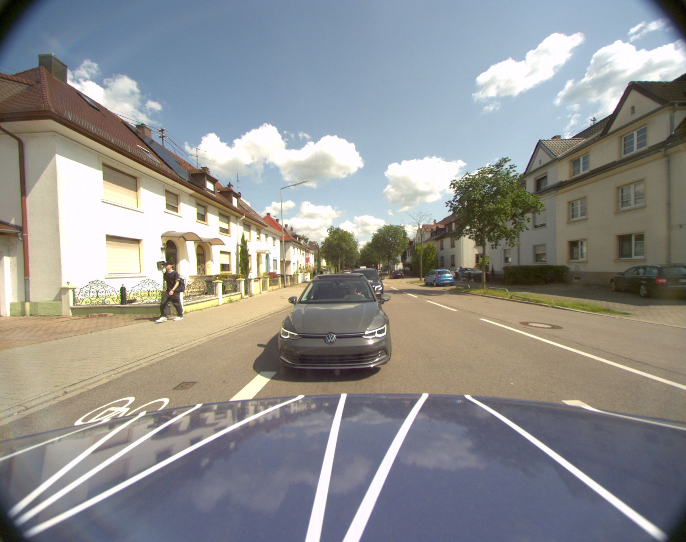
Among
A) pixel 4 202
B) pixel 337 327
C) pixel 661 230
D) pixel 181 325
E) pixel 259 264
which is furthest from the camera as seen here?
pixel 259 264

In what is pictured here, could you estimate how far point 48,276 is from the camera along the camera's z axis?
7924 millimetres

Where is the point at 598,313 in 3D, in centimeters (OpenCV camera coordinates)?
(905, 141, 857)

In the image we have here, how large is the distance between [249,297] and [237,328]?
6392 millimetres

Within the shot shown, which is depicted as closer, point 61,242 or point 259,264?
point 61,242

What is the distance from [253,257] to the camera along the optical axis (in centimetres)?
2368

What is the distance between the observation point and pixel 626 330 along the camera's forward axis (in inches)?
248

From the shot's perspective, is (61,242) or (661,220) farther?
(661,220)

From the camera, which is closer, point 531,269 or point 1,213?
point 1,213

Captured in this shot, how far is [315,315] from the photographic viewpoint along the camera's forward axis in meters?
4.13

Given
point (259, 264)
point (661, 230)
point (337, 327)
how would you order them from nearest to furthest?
point (337, 327), point (661, 230), point (259, 264)

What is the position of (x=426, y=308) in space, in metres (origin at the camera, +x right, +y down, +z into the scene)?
(3.39, 1.43, 9.98)

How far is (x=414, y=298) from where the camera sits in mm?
13360

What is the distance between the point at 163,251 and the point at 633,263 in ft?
85.1

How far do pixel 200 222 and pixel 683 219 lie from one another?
1027 inches

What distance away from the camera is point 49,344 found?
5.37 m

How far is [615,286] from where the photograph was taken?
1271cm

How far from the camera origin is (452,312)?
9.00 meters

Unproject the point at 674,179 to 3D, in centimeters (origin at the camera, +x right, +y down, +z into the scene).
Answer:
(1663, -473, 1214)

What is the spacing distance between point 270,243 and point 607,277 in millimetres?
29391

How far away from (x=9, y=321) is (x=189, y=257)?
7116 mm

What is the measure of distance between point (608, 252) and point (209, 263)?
26.0 meters

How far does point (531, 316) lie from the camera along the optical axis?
26.6 feet
